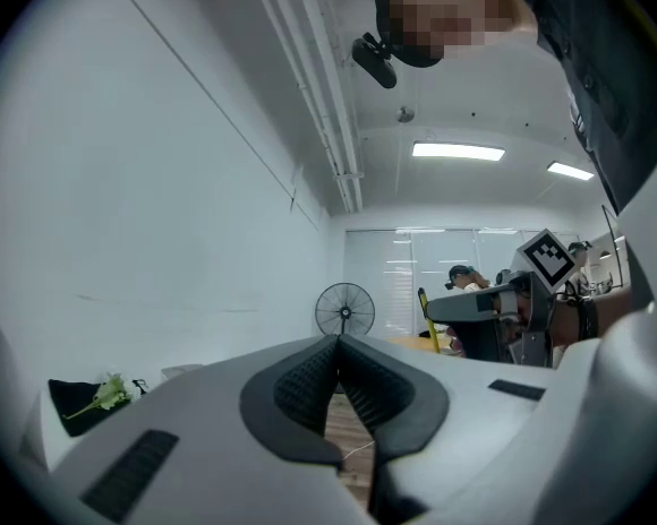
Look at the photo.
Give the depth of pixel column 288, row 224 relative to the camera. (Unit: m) Approx. 1.52 m.
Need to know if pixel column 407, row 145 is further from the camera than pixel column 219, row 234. Yes.
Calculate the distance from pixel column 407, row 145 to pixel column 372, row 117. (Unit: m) Approx. 0.68 m.
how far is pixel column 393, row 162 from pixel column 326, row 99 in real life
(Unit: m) Approx. 1.71 m.
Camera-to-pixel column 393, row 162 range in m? Approx. 2.40 m.
